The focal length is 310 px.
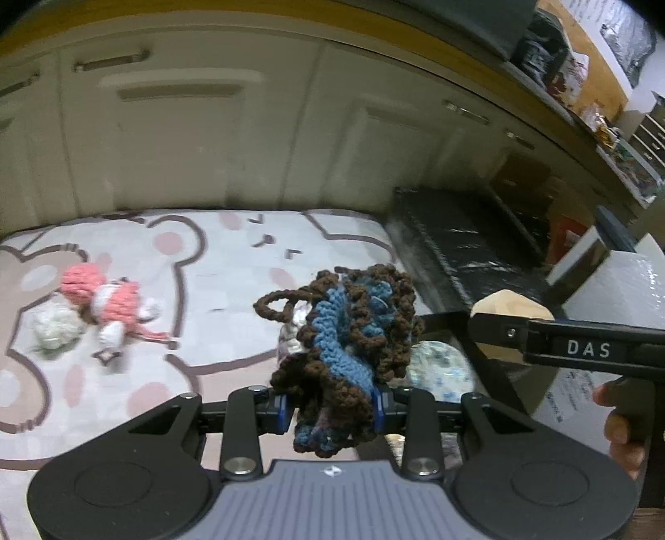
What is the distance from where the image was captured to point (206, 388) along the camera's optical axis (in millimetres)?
275

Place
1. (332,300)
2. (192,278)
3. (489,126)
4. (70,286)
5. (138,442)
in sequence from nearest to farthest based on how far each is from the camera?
(138,442) → (332,300) → (70,286) → (192,278) → (489,126)

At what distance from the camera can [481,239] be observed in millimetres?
453

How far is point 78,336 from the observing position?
245 millimetres

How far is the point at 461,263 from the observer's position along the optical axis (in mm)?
412

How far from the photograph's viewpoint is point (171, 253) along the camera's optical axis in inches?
13.91

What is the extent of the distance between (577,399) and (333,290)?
0.519m

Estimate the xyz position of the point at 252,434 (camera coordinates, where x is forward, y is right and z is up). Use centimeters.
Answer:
(7.4, -2.1, -3.4)

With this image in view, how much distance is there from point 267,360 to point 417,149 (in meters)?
0.393

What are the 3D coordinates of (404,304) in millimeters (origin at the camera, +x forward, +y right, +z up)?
(124, 28, -1)

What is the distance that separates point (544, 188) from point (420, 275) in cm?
47.1

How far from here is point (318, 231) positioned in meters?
0.467

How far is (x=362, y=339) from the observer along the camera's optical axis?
116 millimetres

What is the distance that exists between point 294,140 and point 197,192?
0.154 metres

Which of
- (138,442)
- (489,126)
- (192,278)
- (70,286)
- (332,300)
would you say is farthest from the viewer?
(489,126)

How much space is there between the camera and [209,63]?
9.52 inches

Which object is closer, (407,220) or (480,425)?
(480,425)

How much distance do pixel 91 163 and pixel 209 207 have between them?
0.648 ft

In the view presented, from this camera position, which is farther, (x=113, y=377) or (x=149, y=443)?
(x=113, y=377)

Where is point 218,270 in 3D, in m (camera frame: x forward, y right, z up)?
(0.364, -0.143, 0.040)

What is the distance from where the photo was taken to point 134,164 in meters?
0.318

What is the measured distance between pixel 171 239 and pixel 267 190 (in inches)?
6.33

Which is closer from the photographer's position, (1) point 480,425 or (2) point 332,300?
(1) point 480,425
